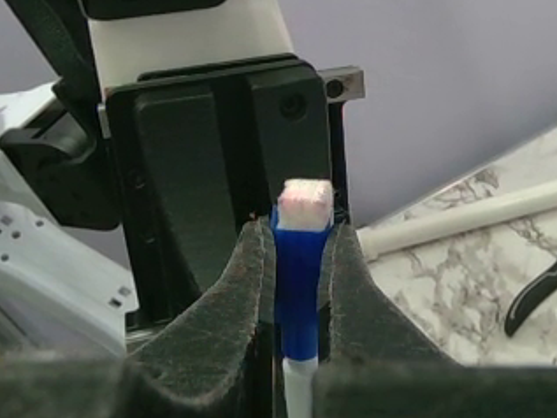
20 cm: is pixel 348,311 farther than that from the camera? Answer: no
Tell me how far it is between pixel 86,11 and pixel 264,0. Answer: roughly 5.0 cm
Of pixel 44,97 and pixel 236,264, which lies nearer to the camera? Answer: I'd say pixel 236,264.
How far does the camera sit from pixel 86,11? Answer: Roughly 19.0 cm from the viewpoint.
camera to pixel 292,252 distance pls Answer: Somewhere near 13.3 cm.
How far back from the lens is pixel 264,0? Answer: Somewhere near 20.2 cm.
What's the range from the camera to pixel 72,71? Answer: It's 28.4 cm away.
